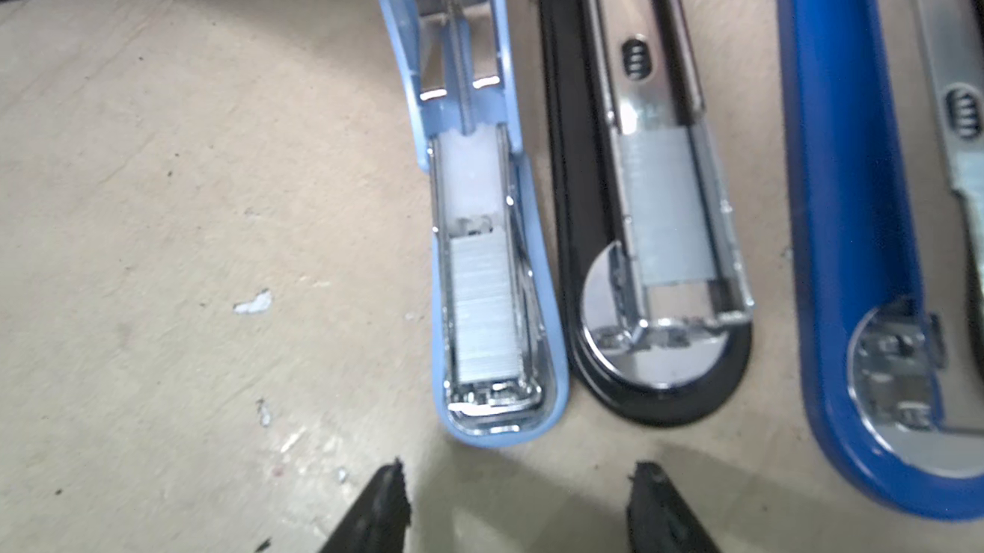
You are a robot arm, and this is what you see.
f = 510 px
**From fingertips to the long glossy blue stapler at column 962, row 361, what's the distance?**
76 millimetres

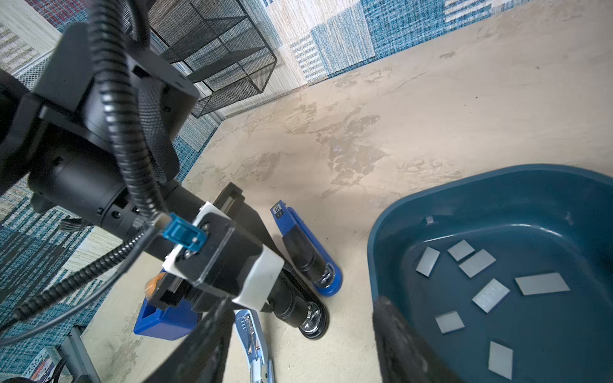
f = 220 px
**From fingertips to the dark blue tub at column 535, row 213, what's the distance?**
215 millimetres

